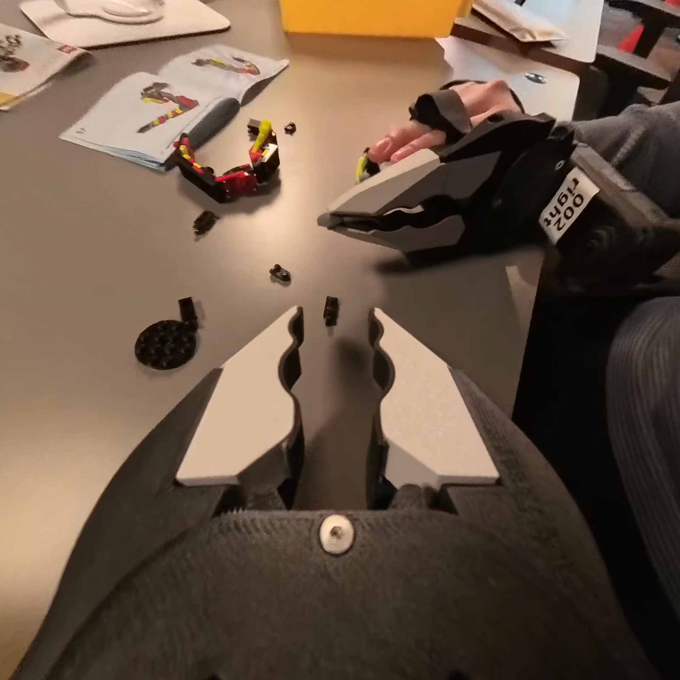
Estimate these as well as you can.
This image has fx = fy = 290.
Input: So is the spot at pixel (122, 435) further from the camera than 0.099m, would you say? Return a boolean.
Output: true
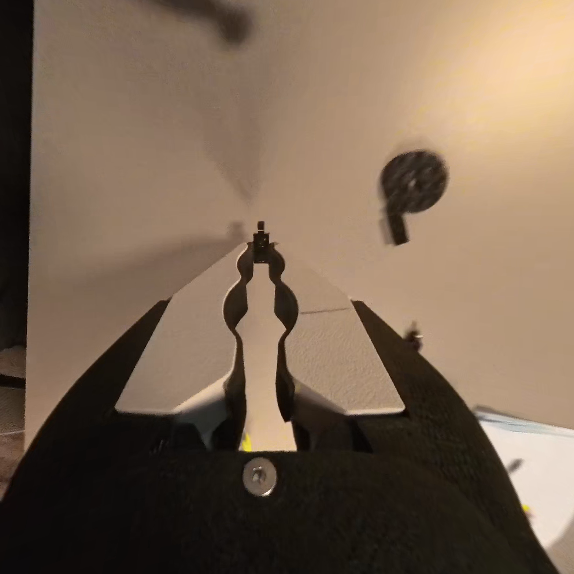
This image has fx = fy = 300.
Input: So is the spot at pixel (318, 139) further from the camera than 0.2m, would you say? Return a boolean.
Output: false
